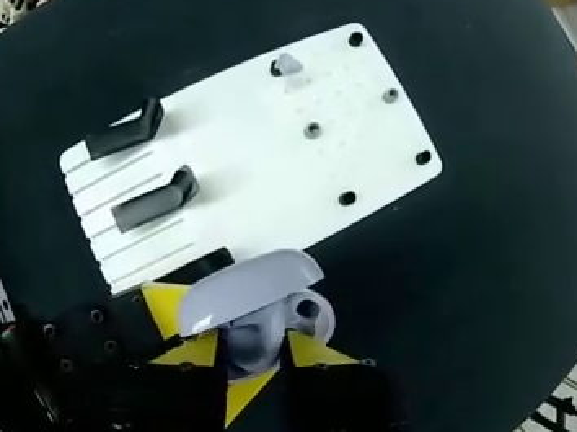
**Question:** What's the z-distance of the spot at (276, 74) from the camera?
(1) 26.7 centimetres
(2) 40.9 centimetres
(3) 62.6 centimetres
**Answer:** 1

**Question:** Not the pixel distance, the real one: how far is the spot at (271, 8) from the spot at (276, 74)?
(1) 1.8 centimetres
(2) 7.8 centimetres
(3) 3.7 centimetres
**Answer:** 2

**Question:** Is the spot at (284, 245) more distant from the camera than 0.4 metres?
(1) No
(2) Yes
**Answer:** 1

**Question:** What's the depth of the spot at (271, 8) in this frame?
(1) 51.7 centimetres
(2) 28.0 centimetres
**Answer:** 2

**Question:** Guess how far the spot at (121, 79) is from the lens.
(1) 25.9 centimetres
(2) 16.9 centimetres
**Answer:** 1

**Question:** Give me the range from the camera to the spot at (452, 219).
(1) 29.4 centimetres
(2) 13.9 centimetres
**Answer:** 1

